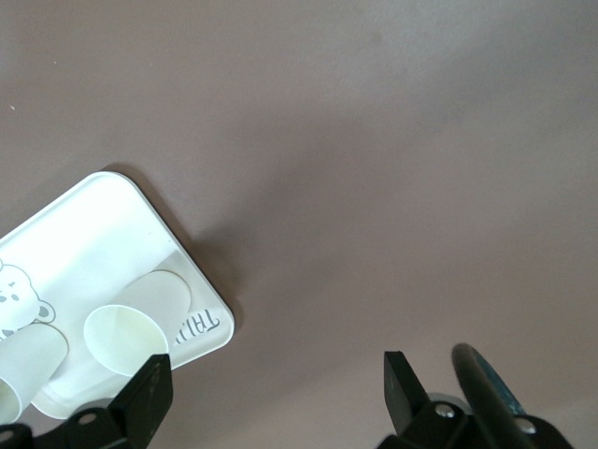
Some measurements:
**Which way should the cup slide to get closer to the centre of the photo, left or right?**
right

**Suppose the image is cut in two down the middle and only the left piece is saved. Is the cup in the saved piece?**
yes

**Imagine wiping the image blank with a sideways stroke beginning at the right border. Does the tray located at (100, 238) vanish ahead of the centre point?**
no

